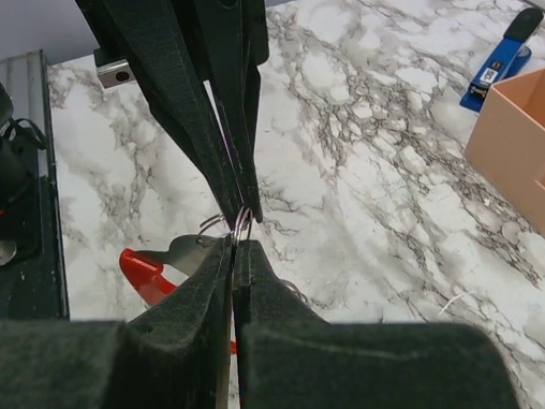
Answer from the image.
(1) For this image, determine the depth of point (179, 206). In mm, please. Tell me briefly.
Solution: Point (179, 206) lies at roughly 429 mm from the camera.
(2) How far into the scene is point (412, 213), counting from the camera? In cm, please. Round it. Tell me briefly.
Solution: Along the camera's viewing axis, point (412, 213) is 41 cm out.
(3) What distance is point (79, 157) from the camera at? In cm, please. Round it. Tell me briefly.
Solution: From the viewpoint of this photo, point (79, 157) is 48 cm away.
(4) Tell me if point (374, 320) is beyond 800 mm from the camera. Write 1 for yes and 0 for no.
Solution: 0
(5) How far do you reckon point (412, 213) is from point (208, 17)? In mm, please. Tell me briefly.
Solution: The real-world distance between point (412, 213) and point (208, 17) is approximately 324 mm.
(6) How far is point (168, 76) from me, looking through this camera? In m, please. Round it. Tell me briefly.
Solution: Seen from the camera, point (168, 76) lies at a depth of 0.14 m.
